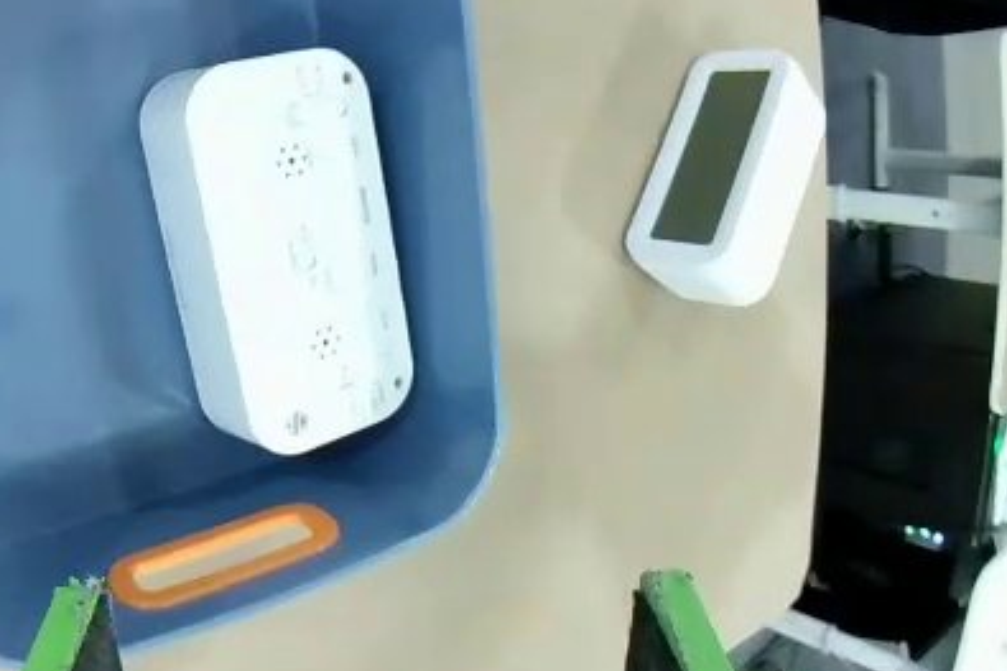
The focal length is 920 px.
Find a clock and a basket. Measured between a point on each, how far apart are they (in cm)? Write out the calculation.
Clock: at (289, 253), depth ≈ 31.1 cm
Basket: at (404, 36), depth ≈ 31.7 cm
Gap in the image plane ≈ 8.8 cm
Depth gap = 31.7 - 31.1 = 0.6 cm
Total distance = sqrt(gap in the image plane^2 + depth gap^2) = sqrt(8.8^2 + 0.6^2) = 8.8 cm
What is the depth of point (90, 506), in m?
0.340
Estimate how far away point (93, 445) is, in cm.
33.8
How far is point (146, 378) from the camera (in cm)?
34.6
